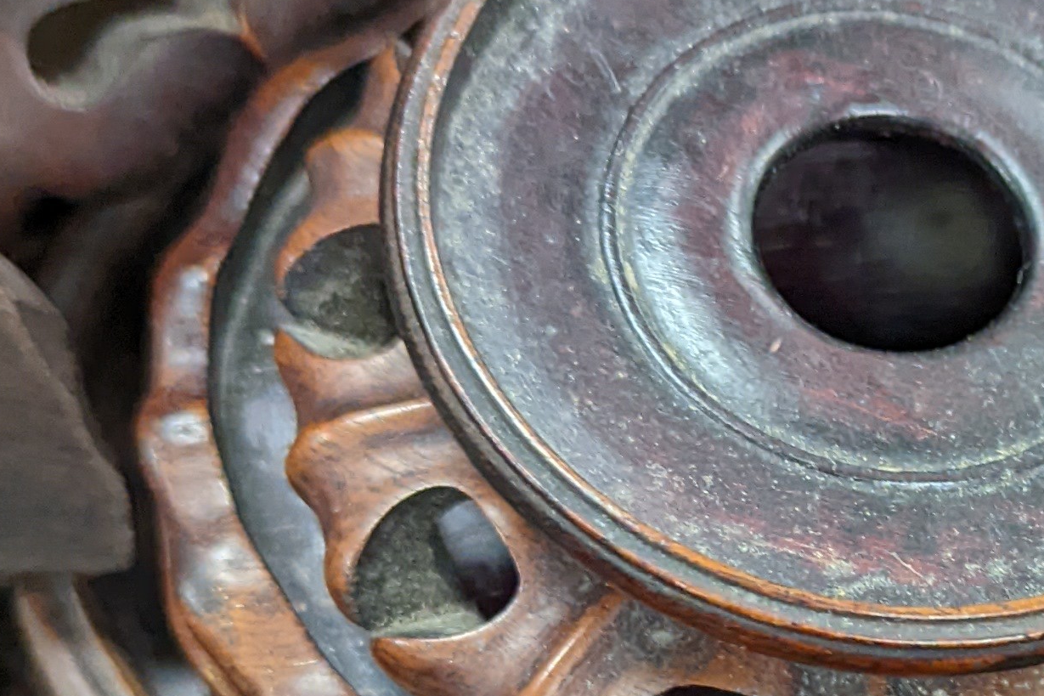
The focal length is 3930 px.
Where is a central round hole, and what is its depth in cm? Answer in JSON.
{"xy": [889, 237], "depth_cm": 42.2}
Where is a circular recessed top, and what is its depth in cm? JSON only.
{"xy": [883, 240], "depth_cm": 42.3}
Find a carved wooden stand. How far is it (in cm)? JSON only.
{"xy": [796, 425], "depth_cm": 38.2}
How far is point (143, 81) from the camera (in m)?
0.40
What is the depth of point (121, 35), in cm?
40.4
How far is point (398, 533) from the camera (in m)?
0.40
